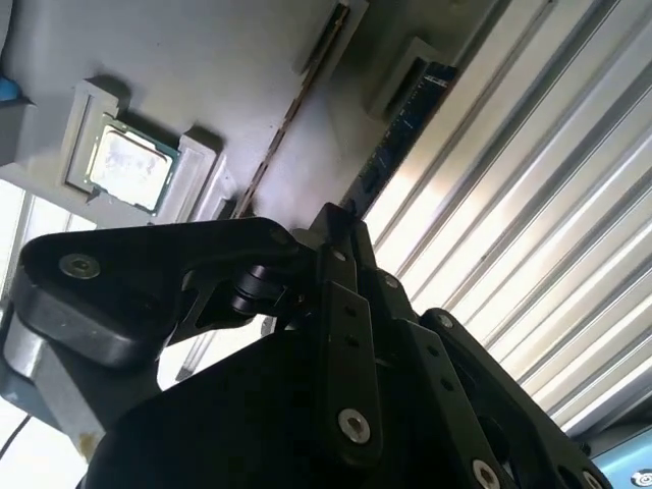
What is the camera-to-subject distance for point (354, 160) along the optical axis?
0.638 feet

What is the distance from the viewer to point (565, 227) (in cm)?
21.7

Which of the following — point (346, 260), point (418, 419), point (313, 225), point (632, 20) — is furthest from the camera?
point (632, 20)

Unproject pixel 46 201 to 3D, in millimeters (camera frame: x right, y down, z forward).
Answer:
(-151, -23, 216)

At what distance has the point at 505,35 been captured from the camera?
175mm

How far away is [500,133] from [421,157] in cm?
3.9

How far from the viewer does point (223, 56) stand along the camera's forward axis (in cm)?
17.4

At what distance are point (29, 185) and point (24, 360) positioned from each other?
0.172 meters

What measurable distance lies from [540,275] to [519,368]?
0.234 ft

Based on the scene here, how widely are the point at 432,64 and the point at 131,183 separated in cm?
14.3

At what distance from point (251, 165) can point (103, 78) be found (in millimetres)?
75

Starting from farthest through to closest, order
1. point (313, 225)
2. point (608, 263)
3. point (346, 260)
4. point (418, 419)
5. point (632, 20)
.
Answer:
point (608, 263), point (632, 20), point (313, 225), point (346, 260), point (418, 419)

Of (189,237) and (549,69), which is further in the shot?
(549,69)

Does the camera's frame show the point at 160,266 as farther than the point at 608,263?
No

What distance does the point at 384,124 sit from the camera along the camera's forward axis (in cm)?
18.5

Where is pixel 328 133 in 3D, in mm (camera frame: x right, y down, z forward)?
(2, -51, 189)

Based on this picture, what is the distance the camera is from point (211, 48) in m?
0.173

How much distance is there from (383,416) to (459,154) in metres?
0.157

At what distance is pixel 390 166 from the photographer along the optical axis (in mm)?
143

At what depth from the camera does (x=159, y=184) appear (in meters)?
0.191

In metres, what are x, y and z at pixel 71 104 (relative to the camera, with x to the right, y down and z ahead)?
(-0.117, -0.065, 0.185)

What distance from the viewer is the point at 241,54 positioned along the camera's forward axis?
0.570ft
